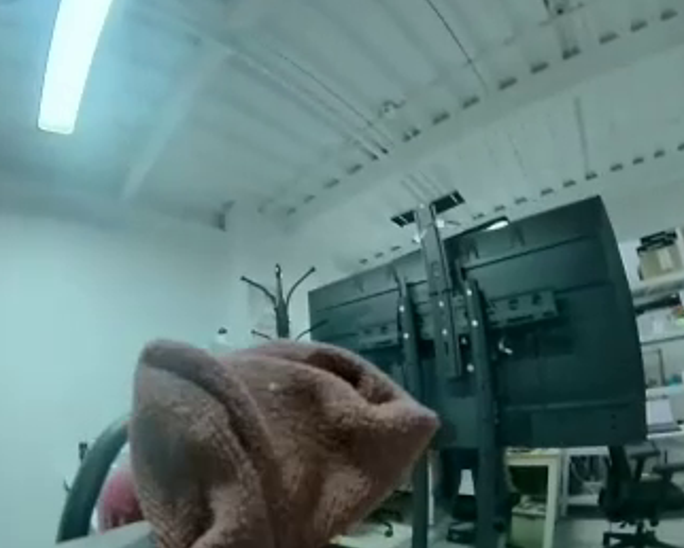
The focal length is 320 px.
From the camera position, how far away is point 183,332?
2.118 meters

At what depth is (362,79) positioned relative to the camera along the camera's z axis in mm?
1987

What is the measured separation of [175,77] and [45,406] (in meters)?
2.094

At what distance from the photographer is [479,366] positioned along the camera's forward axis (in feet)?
3.068

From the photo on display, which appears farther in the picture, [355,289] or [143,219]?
[143,219]

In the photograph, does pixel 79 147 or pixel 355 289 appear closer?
pixel 355 289

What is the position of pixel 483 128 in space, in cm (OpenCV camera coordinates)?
(95.1, -95.7, 219.6)

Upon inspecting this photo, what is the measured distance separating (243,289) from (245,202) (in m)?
0.850

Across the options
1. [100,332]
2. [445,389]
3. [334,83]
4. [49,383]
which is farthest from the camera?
[334,83]

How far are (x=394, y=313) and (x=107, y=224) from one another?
2065 millimetres

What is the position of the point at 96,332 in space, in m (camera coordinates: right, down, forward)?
(-1.542, 0.311, 1.625)

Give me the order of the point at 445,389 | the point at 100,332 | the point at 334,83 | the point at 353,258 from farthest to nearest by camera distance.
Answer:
the point at 353,258 → the point at 334,83 → the point at 100,332 → the point at 445,389

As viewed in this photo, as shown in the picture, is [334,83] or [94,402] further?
[334,83]

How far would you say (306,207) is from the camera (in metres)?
3.056

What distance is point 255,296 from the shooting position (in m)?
2.573

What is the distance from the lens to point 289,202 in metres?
3.015

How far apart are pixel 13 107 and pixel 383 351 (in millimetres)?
2411

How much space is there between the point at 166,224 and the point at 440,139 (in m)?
2.120

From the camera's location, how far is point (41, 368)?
49.93 inches

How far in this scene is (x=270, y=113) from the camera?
2.072m

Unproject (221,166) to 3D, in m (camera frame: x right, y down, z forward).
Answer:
(-0.861, -0.858, 2.383)

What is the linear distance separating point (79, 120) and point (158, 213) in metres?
0.957

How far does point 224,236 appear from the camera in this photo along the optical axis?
2788mm
